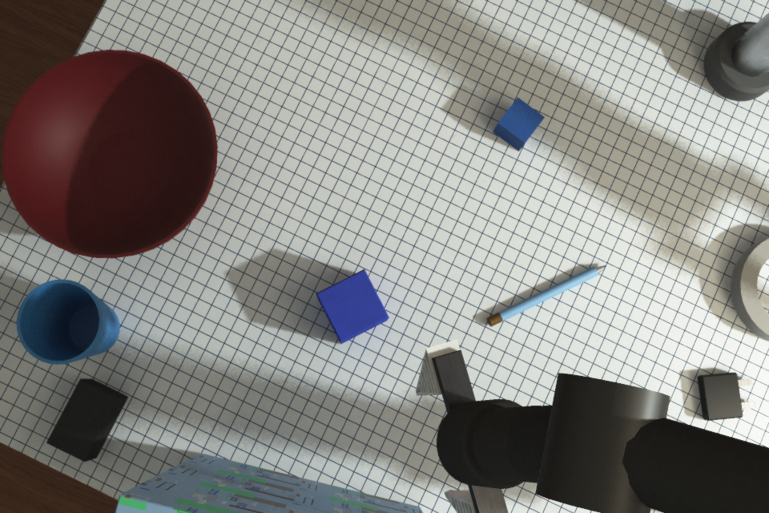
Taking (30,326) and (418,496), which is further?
(418,496)

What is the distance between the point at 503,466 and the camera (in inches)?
22.13

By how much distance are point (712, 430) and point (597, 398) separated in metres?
0.493

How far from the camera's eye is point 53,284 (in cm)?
79.3

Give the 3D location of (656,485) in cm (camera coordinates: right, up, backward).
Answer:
(13.4, -11.3, -45.3)

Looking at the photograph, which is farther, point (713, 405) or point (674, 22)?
point (674, 22)

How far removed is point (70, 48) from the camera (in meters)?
1.596

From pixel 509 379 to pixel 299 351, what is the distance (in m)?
0.206

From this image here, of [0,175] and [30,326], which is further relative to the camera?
[0,175]

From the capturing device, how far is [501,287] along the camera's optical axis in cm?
91.2

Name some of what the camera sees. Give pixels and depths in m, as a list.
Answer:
- bowl (110, 154): 0.909 m
- pen (544, 295): 0.903 m

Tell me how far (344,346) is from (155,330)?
0.603 ft

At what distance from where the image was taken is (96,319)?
0.888 meters

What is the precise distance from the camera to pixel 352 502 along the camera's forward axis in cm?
78.9

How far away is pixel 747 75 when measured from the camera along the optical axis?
915 mm

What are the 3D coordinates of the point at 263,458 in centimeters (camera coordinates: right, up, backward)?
(-11.6, -19.3, -88.1)

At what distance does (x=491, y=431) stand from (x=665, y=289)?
1.353 feet

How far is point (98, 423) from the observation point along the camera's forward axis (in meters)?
0.837
